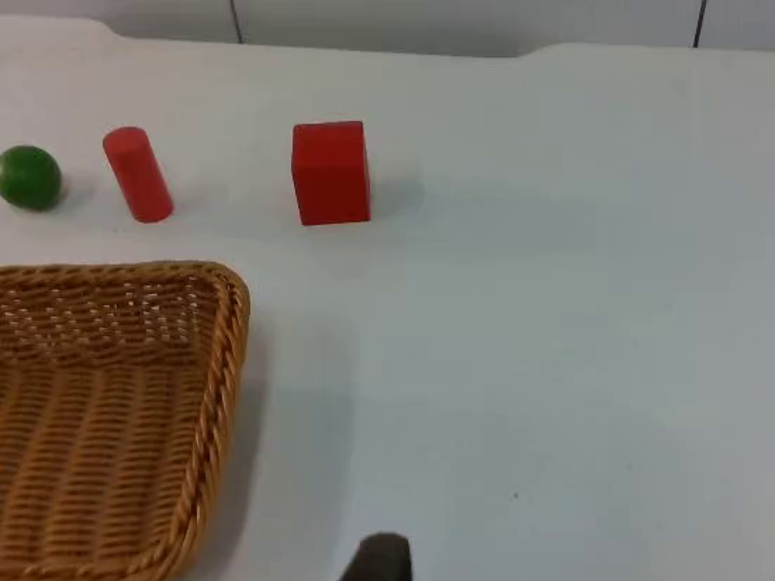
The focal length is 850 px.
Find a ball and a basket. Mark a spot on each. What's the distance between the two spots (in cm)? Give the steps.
Ball: pixel (28, 177), depth ≈ 58.1 cm
Basket: pixel (218, 381), depth ≈ 42.0 cm
Offset in the image plane ≈ 21.5 cm
Depth offset = 58.1 − 42.0 = 16.1 cm
Distance = √(offset in the image plane² + depth offset²) = √(21.5² + 16.1²) = 26.9 cm
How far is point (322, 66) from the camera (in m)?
0.727
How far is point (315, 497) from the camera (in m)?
0.449
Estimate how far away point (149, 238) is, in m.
0.591
